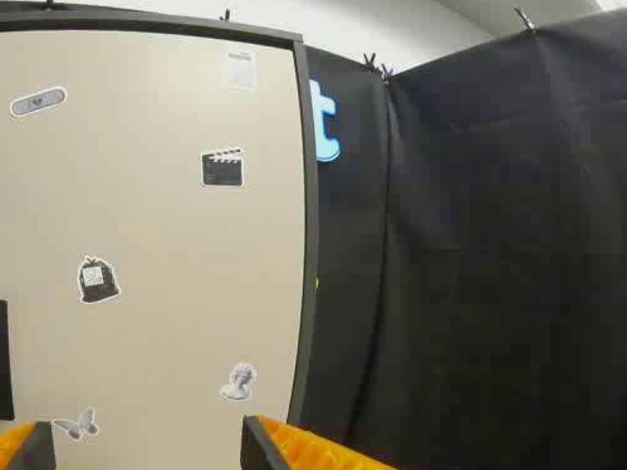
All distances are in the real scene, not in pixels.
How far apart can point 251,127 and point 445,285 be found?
727mm

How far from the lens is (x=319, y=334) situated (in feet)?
3.23

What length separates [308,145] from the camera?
44.1 cm

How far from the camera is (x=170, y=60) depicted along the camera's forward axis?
0.38m

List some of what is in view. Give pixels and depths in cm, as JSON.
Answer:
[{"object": "tall beige shoe cabinet", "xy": [138, 284], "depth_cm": 36.6}]

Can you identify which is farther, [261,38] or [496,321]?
[496,321]

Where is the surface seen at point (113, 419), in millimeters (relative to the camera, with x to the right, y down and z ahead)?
(-188, 220, 346)

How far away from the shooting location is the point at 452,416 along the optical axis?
0.87 metres

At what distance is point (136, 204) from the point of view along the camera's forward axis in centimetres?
36.6

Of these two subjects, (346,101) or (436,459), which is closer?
(436,459)

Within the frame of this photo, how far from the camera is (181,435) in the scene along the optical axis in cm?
37.7

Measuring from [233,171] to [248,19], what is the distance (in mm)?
881

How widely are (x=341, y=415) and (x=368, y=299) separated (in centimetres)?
35.8

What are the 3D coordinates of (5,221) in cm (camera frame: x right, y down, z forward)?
(-28.4, -1.7, 30.8)

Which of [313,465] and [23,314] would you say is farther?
[23,314]

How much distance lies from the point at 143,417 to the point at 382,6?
1.81 m

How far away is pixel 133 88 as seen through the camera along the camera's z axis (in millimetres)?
365

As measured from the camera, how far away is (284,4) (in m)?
1.13
